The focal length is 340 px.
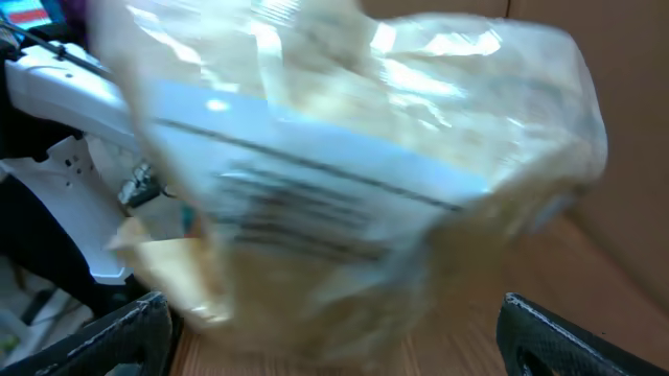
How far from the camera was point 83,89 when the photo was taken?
298 millimetres

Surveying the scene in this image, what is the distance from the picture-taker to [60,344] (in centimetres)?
6.4

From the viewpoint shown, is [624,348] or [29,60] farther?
[624,348]

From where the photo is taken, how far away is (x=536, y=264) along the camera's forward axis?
0.604 meters

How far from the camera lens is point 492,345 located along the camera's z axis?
49.3 cm

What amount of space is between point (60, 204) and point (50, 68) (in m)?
0.184

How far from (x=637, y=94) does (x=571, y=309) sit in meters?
0.356

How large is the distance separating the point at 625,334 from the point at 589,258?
5.90 inches

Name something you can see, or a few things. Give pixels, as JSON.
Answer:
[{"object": "blurred bag", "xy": [355, 179]}]

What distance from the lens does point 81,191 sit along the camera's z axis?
394 mm

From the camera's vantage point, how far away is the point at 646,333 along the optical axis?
1.587 feet

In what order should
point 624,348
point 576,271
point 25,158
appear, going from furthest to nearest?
point 576,271 > point 624,348 > point 25,158

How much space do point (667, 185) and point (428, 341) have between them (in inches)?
16.44

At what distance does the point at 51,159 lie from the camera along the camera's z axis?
0.368 metres

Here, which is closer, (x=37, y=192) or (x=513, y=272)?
(x=37, y=192)

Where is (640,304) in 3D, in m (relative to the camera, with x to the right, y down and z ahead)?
(0.478, 0.183, 0.521)

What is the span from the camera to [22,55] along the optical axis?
0.294 m

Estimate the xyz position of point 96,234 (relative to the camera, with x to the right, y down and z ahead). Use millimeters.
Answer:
(-300, 62, 429)
